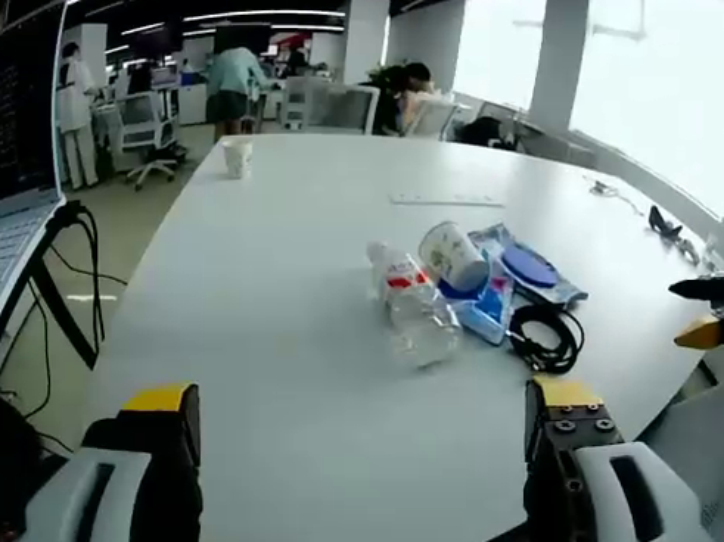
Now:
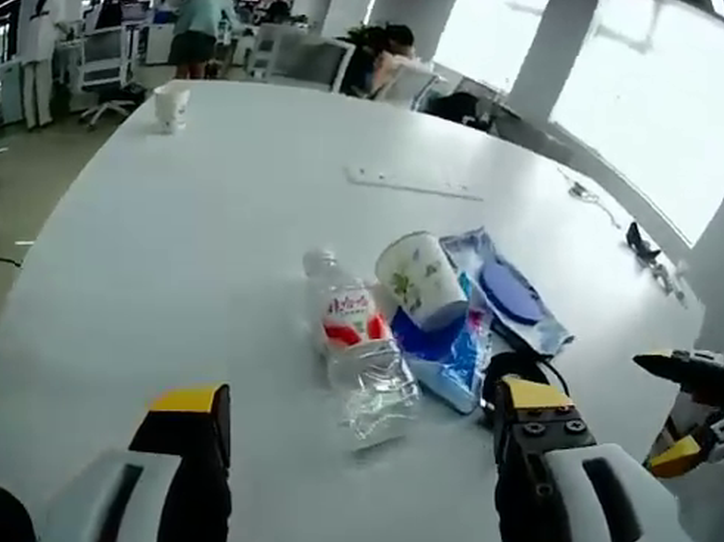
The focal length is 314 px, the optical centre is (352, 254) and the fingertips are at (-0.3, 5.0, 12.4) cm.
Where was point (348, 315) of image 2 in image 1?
[402, 272]
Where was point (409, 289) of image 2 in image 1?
[443, 259]
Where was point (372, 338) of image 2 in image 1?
[419, 283]
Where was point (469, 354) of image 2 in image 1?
[496, 305]
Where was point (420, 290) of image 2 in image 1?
[451, 259]
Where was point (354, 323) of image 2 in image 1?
[406, 275]
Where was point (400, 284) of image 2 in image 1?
[437, 258]
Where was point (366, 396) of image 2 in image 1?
[421, 332]
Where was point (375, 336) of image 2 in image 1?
[421, 282]
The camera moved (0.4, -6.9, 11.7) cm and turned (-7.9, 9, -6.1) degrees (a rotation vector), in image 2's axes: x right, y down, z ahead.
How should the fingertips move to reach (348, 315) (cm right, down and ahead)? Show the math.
Same point in image 1: (402, 272)
Lens distortion: small
Without the rotation = (402, 272) rotated by (7.9, -9, 6.1) degrees = (352, 231)
Disparity in y = 231 - 315 = -84 px
Pixels from centre = 231 - 254 = -23 px
Depth = (focal length * move down - pixels from centre * move ahead) / disparity = (314 * (-6.9) - (-23) * 11.7) / (-84) = (-2166.6 - (-269.1)) / (-84) = -1897.5 / (-84) = 22.6 cm
Right of the camera = (x - centre x) * depth / focal length = (348 - 352) * 22.6 / 314 = -0.3 cm
Down from the camera = (y - centre y) * depth / focal length = (315 - 254) * 22.6 / 314 = 4.4 cm
Offset = (right, down, depth) - fingertips = (-0.3, 4.4, 22.6) - (-0.3, 5.0, 12.4) = (0.0, -0.6, 10.2) cm
Between the fingers? no
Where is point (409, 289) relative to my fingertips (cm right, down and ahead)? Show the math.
Same point in image 1: (443, 259)
Lens distortion: small
Without the rotation = (443, 259) rotated by (7.9, -9, 6.1) degrees = (393, 223)
Disparity in y = 223 - 289 = -66 px
Pixels from centre = 223 - 254 = -31 px
Depth = (focal length * move down - pixels from centre * move ahead) / disparity = (314 * (-6.9) - (-31) * 11.7) / (-66) = (-2166.6 - (-362.7)) / (-66) = -1803.9 / (-66) = 27.3 cm
Right of the camera = (x - centre x) * depth / focal length = (409 - 352) * 27.3 / 314 = 5.0 cm
Down from the camera = (y - centre y) * depth / focal length = (289 - 254) * 27.3 / 314 = 3.0 cm
Offset = (right, down, depth) - fingertips = (5.0, 3.0, 27.3) - (-0.3, 5.0, 12.4) = (5.3, -2.0, 14.9) cm
Between the fingers? no
